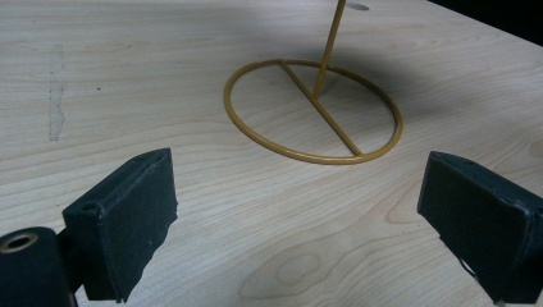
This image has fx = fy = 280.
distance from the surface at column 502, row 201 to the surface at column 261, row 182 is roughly 13.0 cm
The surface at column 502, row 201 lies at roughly 6.3 cm from the camera.
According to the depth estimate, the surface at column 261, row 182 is 17.9 cm from the camera.
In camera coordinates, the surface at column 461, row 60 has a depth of 39.0 cm.
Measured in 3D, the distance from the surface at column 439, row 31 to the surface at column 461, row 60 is 12.9 cm.
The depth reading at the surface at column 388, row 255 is 15.2 cm.
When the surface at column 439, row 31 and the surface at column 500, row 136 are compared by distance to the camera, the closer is the surface at column 500, row 136.
